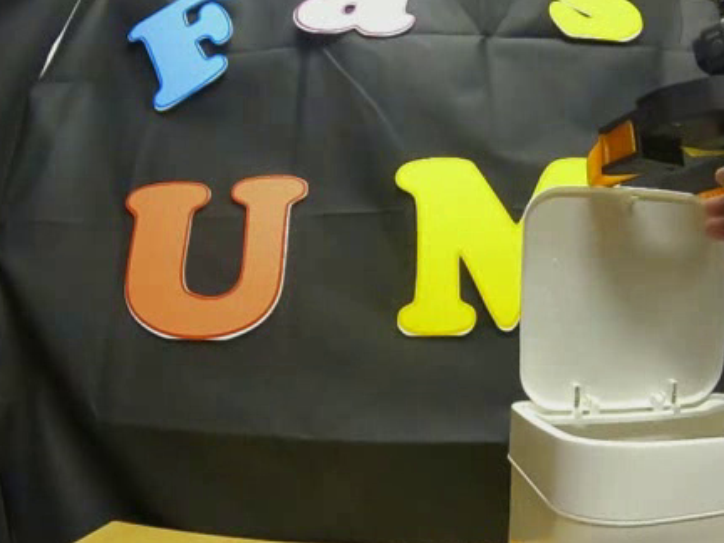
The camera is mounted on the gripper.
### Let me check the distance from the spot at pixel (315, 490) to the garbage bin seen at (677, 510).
Around 57.1 cm, point to point.

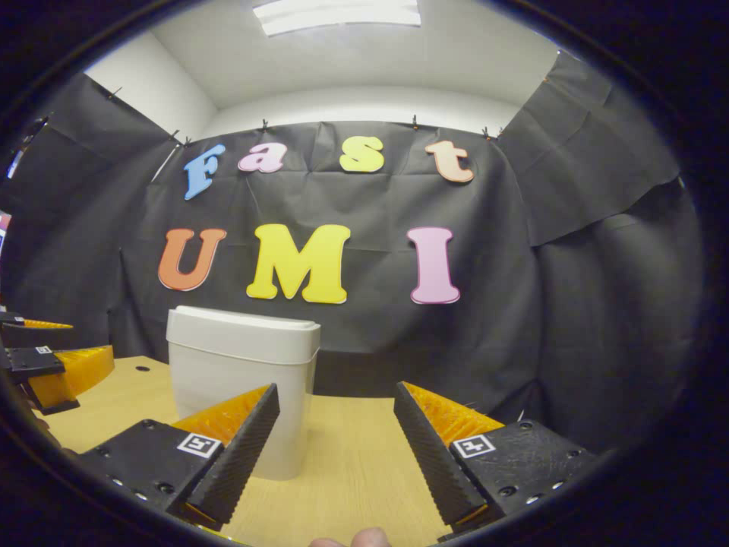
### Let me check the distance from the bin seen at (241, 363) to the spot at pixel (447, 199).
Around 90.7 cm, point to point.

